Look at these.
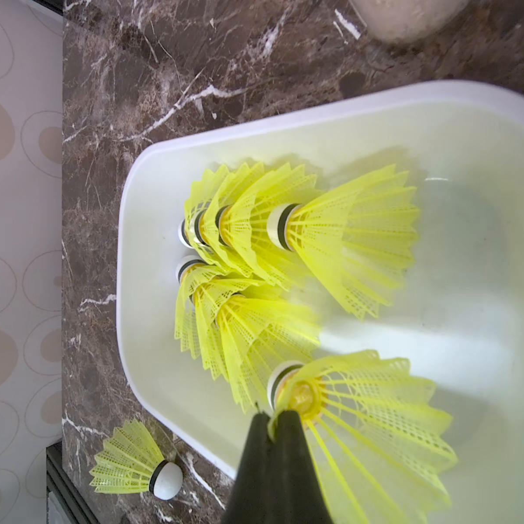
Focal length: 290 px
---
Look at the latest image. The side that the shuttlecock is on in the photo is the left.
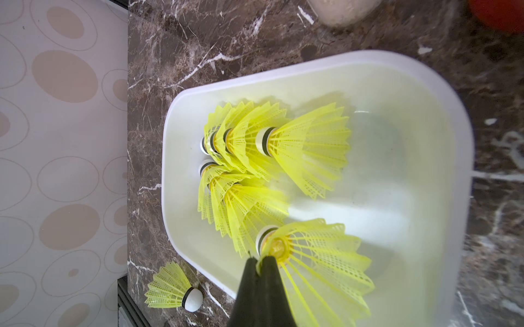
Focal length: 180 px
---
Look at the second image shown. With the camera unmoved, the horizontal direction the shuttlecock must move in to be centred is right.
